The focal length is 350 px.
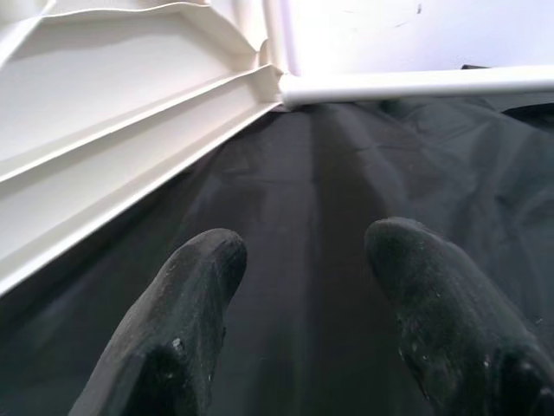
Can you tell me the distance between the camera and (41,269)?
19.1cm

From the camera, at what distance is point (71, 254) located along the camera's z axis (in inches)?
7.99

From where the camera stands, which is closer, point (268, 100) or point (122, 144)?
point (122, 144)

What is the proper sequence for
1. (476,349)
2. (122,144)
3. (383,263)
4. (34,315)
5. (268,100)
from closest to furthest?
(476,349), (383,263), (34,315), (122,144), (268,100)

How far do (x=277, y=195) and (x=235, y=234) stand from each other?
6.04 inches

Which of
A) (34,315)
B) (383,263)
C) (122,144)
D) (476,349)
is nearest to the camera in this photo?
(476,349)

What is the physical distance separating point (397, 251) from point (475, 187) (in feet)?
0.544

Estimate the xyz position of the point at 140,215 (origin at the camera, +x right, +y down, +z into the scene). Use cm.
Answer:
(-9.2, 0.8, 23.6)

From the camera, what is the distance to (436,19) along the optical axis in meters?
0.481

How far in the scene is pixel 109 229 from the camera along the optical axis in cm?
22.3

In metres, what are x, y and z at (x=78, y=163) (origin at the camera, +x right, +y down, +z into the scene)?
(-0.129, -0.026, 0.227)

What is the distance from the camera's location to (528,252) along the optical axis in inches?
6.48

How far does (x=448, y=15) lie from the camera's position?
0.477 meters

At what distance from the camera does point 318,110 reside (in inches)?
15.75

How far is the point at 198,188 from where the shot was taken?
26.4cm

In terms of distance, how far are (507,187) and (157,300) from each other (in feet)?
0.732

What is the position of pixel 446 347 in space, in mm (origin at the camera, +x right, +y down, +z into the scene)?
(31, 27, 65)

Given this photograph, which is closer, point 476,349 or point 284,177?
point 476,349

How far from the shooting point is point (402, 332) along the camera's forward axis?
80mm

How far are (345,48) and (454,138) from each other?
0.907ft

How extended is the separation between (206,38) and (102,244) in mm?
239

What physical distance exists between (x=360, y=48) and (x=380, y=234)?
0.479 metres

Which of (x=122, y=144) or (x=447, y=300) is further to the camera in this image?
(x=122, y=144)
